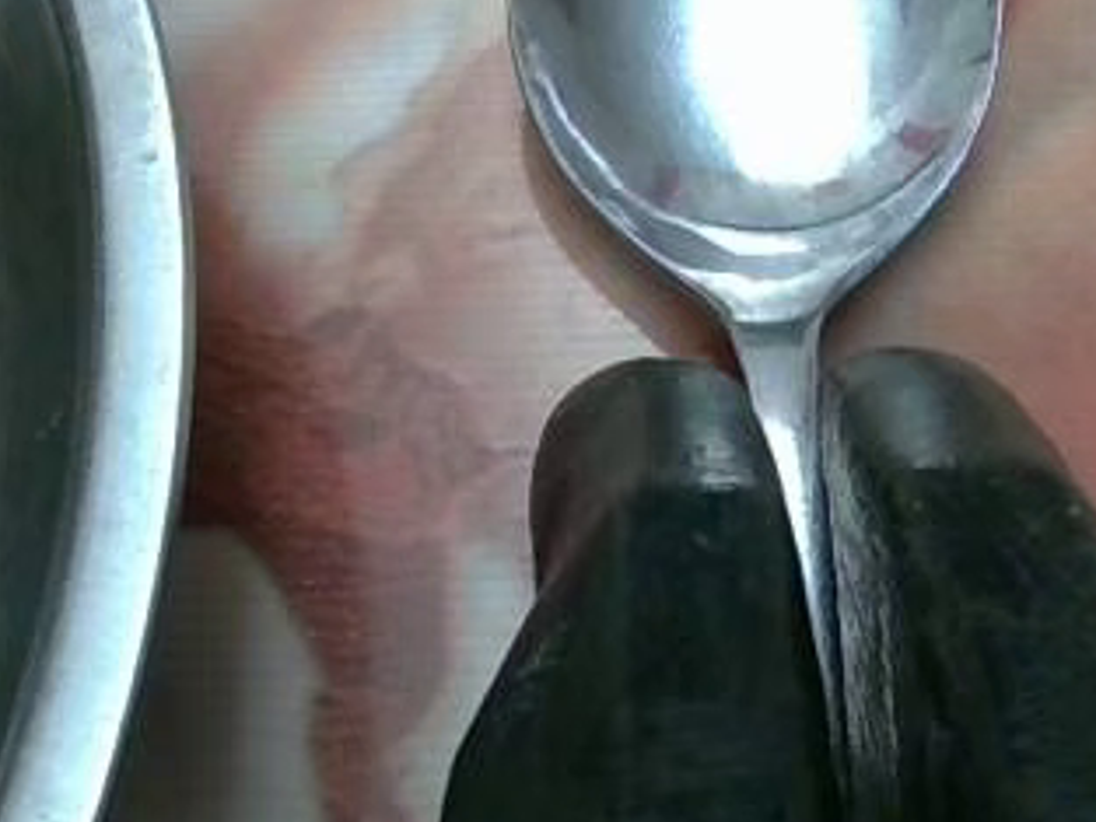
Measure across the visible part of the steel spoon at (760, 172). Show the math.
Physical size ≈ 3.3 cm
Edge pixels: (531, 114), (925, 214)
Size in the image = √((925 - 531)² + (214 - 114)²) = 406 px
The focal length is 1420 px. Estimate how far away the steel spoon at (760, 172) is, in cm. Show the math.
Depth = focal length × physical size / size in the image = 1420 × 3.3 / 406 = 11.5 cm
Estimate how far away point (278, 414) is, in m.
0.106
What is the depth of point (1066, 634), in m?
0.062
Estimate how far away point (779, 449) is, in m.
0.099
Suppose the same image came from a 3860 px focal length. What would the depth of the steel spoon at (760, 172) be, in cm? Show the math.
Depth = focal length × physical size / size in the image = 3860 × 3.3 / 406 = 31.4 cm
